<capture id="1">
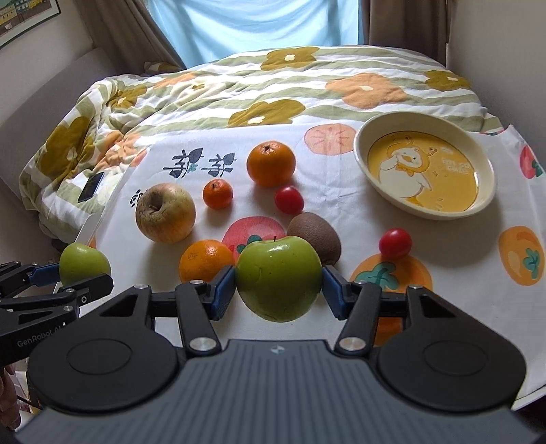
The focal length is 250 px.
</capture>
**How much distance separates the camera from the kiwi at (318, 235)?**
About 23.3 cm.

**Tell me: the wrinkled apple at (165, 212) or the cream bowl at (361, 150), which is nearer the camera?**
Going with the wrinkled apple.

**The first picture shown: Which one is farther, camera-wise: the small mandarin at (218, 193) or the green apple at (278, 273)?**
The farther one is the small mandarin.

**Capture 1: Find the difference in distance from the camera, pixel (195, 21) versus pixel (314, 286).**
The gap is 112.5 cm.

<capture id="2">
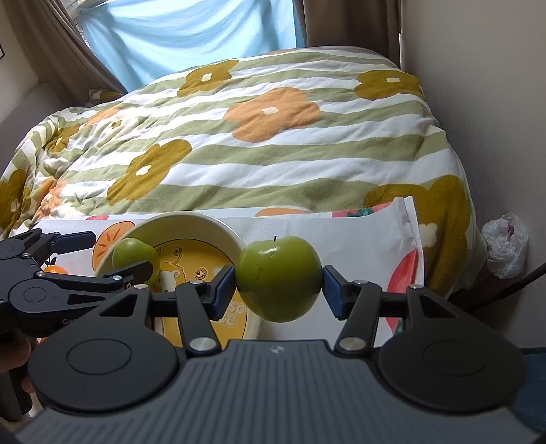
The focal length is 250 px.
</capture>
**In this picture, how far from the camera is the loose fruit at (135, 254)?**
The loose fruit at (135, 254) sits about 21.5 cm away.

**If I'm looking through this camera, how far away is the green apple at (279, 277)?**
I'd say 12.1 cm.

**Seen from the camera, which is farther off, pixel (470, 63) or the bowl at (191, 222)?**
Pixel (470, 63) is the farther one.

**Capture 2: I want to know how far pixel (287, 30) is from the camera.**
I'd estimate 115.8 cm.

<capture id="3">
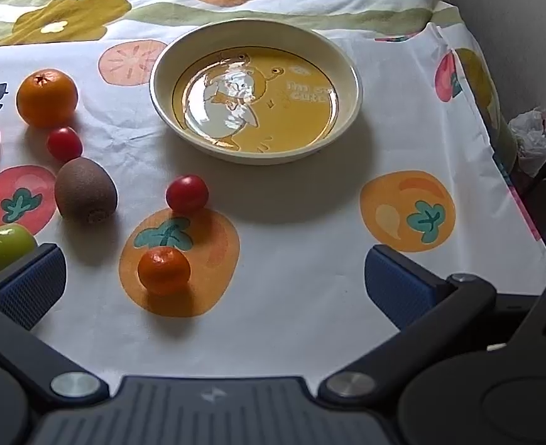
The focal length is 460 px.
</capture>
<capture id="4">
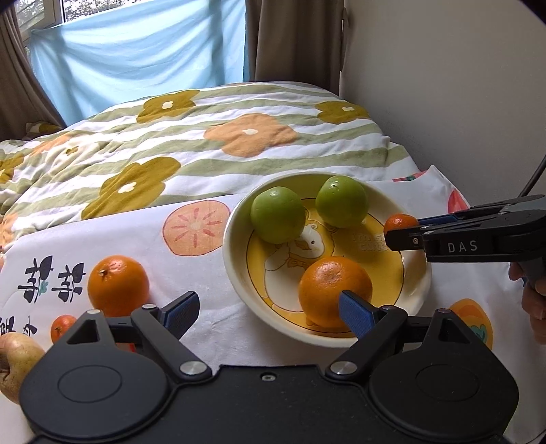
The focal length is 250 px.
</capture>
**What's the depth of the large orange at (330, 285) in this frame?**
About 18.0 cm from the camera.

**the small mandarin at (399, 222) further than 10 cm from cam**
Yes.

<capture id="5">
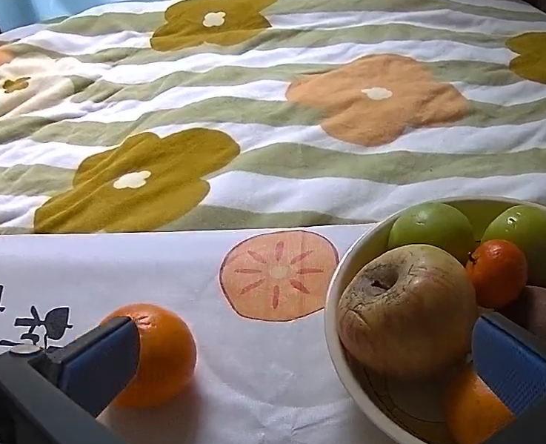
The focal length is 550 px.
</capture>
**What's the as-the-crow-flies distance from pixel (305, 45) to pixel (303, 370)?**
~83.6 cm

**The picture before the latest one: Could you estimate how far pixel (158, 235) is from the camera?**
About 27.0 cm from the camera.

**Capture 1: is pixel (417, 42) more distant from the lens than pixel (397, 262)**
Yes.

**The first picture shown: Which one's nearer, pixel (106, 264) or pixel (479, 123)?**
Pixel (106, 264) is closer to the camera.

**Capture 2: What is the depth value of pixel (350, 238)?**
Approximately 23.9 cm.

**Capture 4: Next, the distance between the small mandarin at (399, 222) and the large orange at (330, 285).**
It comes to 9.0 cm.

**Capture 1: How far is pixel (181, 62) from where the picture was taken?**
Its depth is about 146.6 cm.

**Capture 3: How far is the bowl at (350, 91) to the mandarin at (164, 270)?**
Best guess: 24.5 cm.

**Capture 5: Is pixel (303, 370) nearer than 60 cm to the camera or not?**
Yes.

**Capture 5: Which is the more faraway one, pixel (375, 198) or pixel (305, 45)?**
Looks like pixel (305, 45).

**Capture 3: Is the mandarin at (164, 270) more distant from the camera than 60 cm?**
No.

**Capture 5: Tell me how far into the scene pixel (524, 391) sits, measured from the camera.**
That's 10.6 cm.

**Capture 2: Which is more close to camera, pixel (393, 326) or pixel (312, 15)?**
pixel (393, 326)

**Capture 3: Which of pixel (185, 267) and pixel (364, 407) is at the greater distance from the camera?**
It's pixel (185, 267).

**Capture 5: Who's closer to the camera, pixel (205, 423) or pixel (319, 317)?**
That would be pixel (205, 423).

